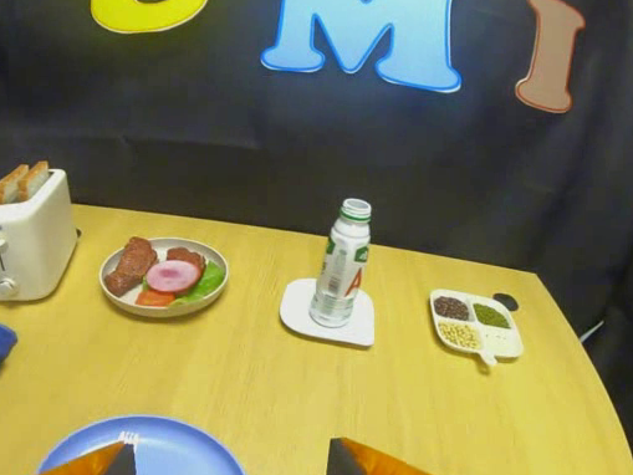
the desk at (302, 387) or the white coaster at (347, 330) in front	desk
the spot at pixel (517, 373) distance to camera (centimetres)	51.5
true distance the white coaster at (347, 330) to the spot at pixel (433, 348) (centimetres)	13.1
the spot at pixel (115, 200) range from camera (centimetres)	81.0
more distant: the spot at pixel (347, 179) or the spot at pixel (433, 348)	spot at pixel (347, 179)
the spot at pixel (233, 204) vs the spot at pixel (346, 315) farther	spot at pixel (233, 204)
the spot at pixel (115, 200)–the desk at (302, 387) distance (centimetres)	63.0
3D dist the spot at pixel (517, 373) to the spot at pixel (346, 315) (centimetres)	27.9
